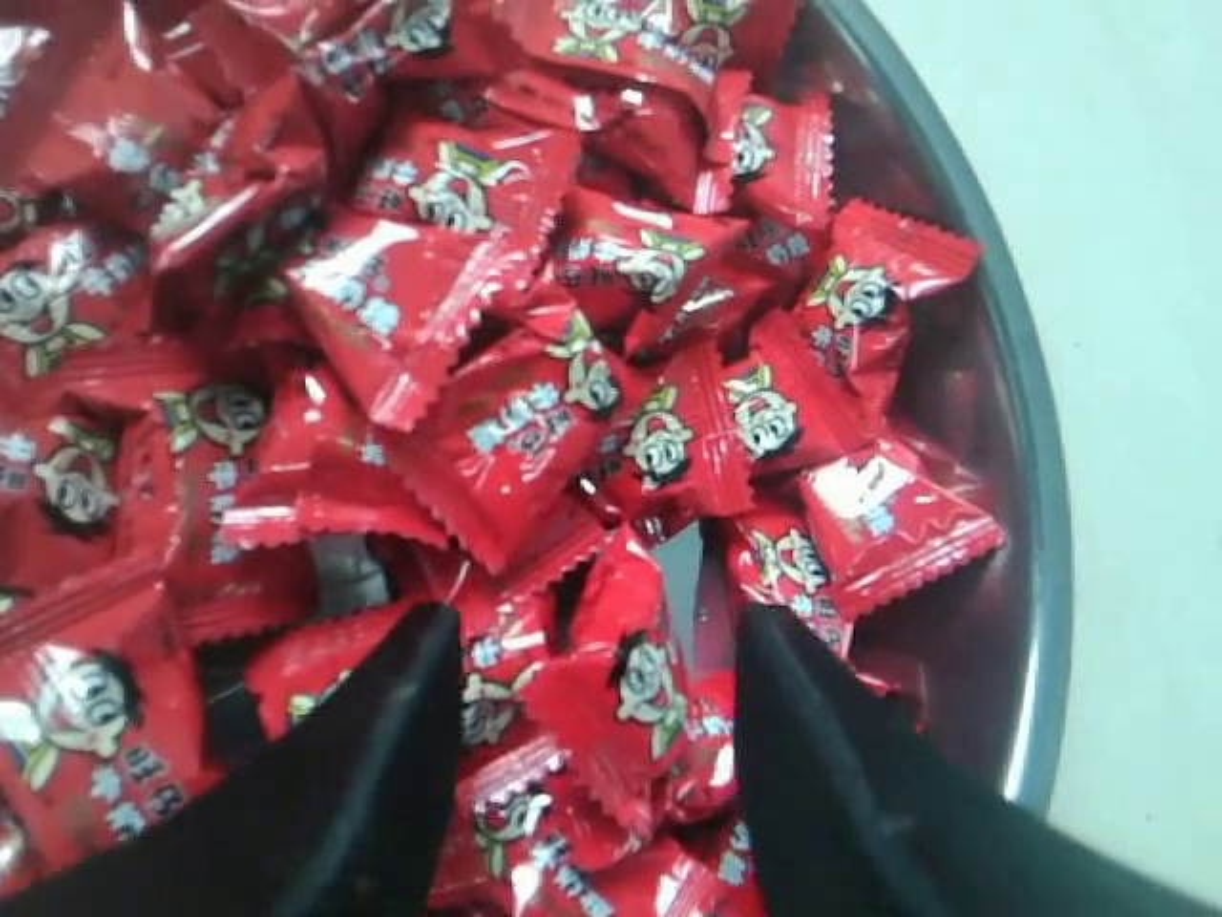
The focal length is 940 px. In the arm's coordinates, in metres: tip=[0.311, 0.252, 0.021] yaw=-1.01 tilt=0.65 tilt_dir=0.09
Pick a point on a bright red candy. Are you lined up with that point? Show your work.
Bright red candy: pixel (888, 258)
Where the gripper would land if it went straight down: (570, 661)
Offset right in the image ≈ 0.056 m
Offset up in the image ≈ 0.068 m
Image right, in the arm's axes = (cos(yaw), sin(yaw)) = (cos(-1.01), sin(-1.01)) = (0.532, -0.847)
Image up, in the arm's axes = (-sin(yaw), cos(yaw)) = (0.847, 0.532)
Move = offset right × image right + offset up × image up = 0.056 × (0.532, -0.847) + 0.068 × (0.847, 0.532) = (0.087, -0.011) m
Target = tip + move = (0.311, 0.252) + (0.087, -0.011) = (0.398, 0.241) m
Length of the move = √(0.087² + (-0.011)²) = 0.088 m
Lined up (within 0.02 m)? 0.088 ≥ 0.02, so no
